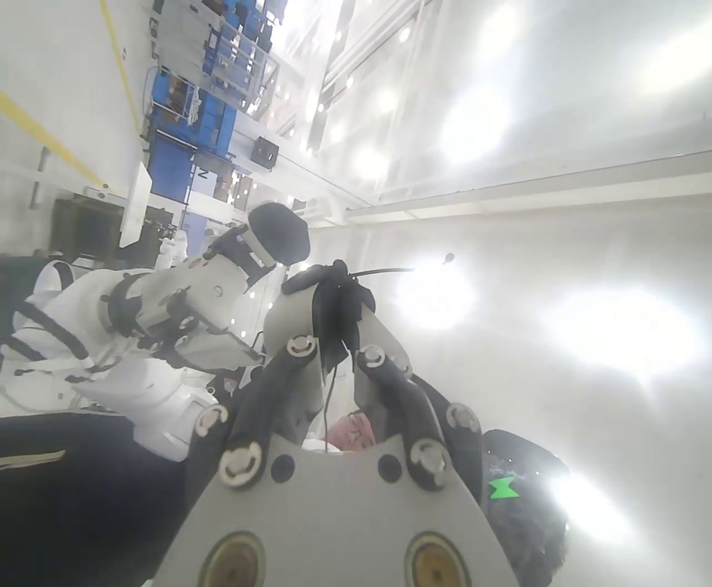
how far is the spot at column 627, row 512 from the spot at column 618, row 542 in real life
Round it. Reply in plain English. Estimated: 0.3 meters.
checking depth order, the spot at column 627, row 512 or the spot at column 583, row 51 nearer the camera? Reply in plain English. The spot at column 627, row 512, I think.
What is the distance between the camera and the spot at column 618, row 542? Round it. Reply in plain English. It's roughly 2.5 meters from the lens.
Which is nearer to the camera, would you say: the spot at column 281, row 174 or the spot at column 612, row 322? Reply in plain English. The spot at column 612, row 322, it seems.
